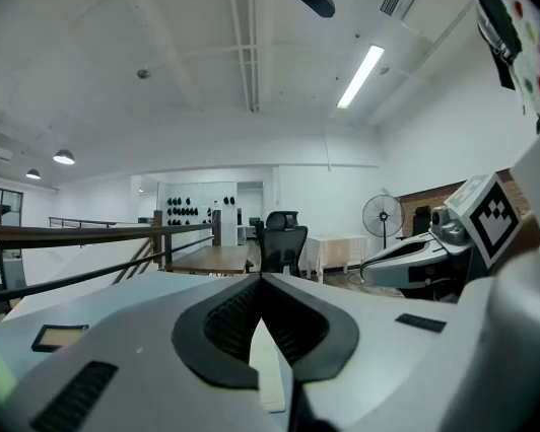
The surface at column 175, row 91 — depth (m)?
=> 2.04
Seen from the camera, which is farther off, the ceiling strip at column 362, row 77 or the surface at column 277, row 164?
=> surface at column 277, row 164
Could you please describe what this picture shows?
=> A wide-angle view from a gripper camera shows dark gripper fingers over a pale tabletop in a bright, white-walled room with a railing, furniture and another gripper-like device bearing a black-and-white marker.
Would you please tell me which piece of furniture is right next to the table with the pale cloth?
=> A black office chair is right next to the cloth-covered table.
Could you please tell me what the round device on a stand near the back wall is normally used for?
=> It is a fan, normally used to move air and keep people cool.
